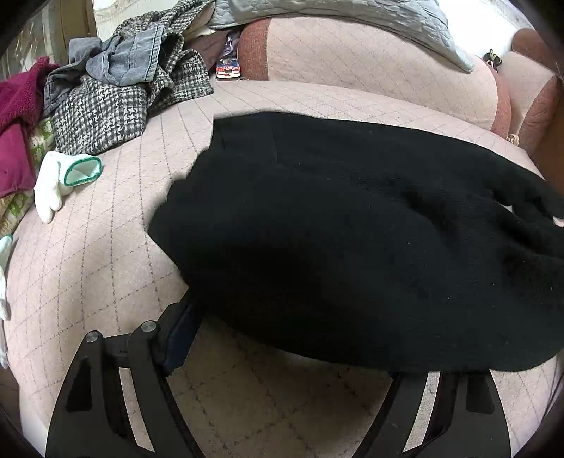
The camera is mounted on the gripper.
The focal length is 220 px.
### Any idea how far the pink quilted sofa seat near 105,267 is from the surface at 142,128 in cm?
24.7 cm

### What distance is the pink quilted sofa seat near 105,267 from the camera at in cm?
12.2 cm

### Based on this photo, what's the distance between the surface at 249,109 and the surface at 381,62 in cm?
35.0 cm

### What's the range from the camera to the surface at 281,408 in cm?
7.5 cm

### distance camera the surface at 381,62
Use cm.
34.0 cm

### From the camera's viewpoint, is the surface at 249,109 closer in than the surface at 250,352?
no

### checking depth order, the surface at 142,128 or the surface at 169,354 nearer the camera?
the surface at 169,354

